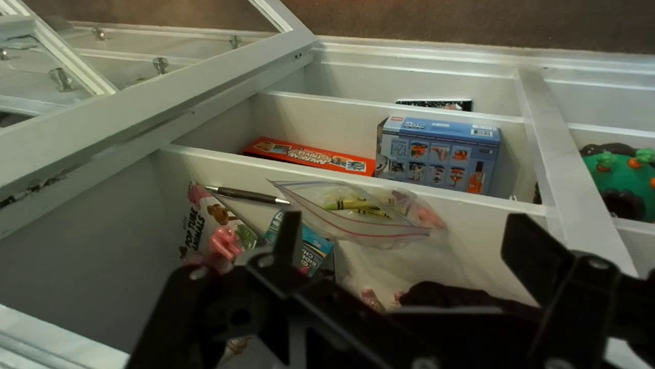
> From the camera's point of view, which is nearer: the plastic bag near <380, 218> or the pen near <233, 192>? Tell me briefly.
the plastic bag
> Please work out how wide the plastic bag near <380, 218> is. Answer in a sentence.
My estimate is 7.0 centimeters.
> Actual length of the plastic bag near <380, 218>, please. Answer in a sentence.
It comes to about 19.1 centimeters.
